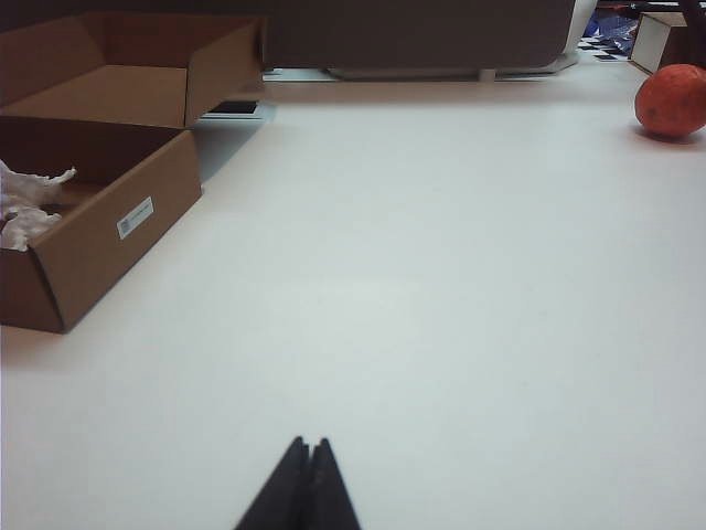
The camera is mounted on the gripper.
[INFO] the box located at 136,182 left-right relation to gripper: left
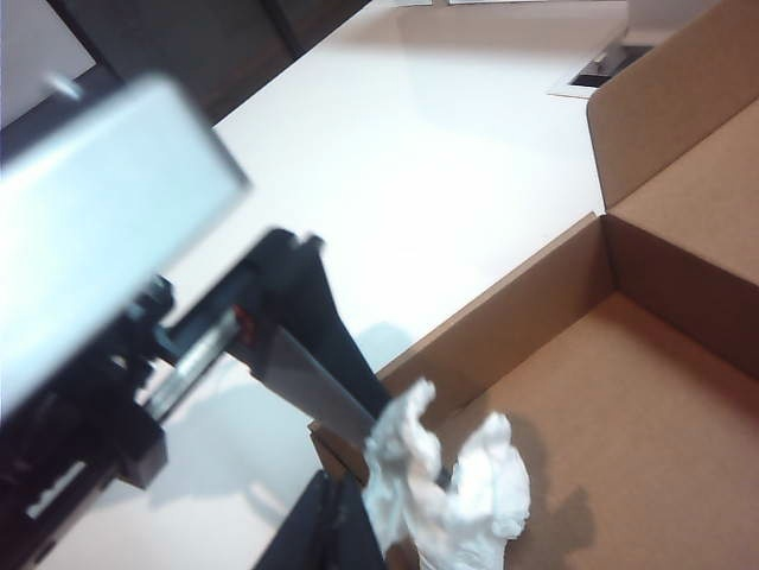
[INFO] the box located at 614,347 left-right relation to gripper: right
